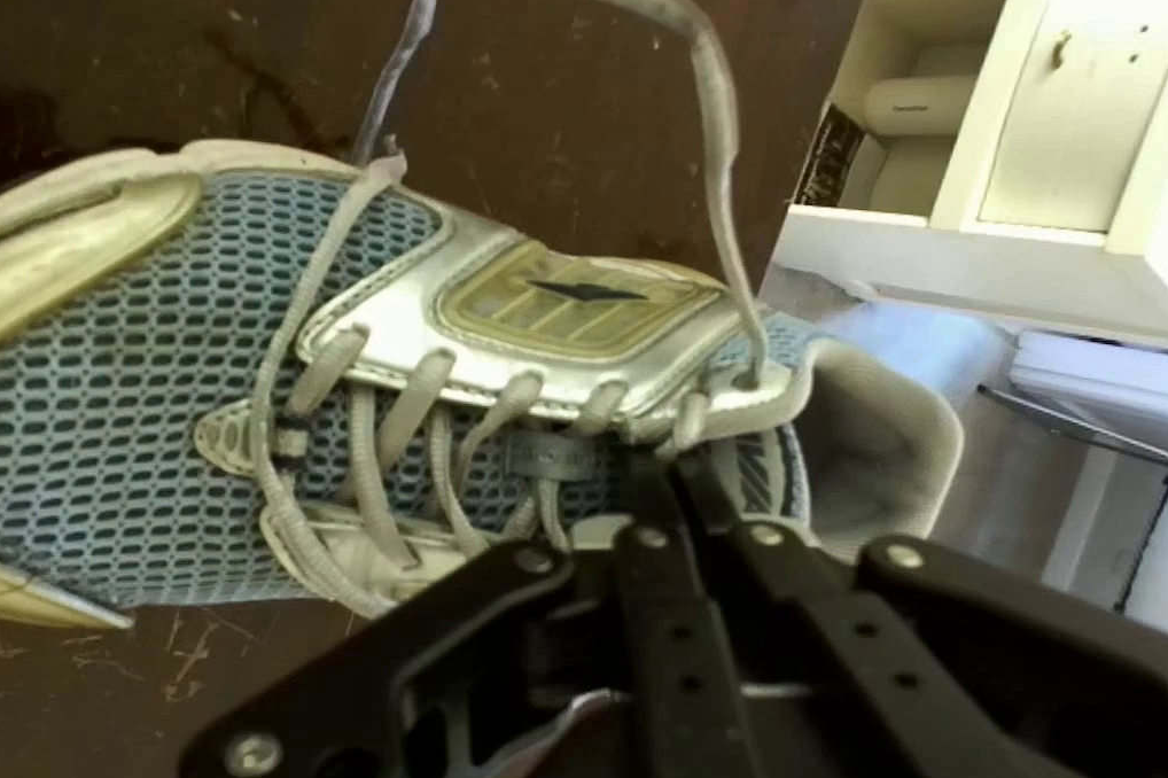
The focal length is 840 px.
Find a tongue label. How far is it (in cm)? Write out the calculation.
Position in the image: (542, 454)
Opposite edges: (506, 450), (595, 461)
Span in pixels = sqrt((595 - 506)^2 + (461 - 450)^2) = 90 px
Physical span ≈ 1.8 cm
Depth = focal length * physical span / span in pixels = 840 * 1.8 / 90 = 16.8 cm
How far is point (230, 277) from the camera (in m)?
0.161
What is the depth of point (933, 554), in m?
0.120
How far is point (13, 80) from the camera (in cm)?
20.8
